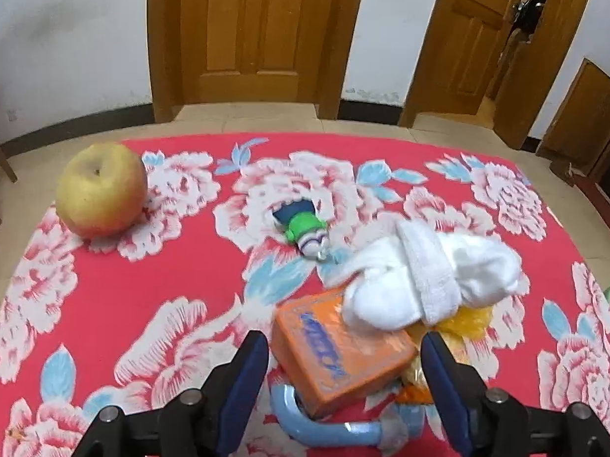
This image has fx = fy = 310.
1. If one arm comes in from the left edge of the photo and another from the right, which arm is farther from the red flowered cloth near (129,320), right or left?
Right.
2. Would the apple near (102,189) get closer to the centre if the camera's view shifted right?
No.
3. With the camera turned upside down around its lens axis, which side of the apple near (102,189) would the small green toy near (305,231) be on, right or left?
Left.
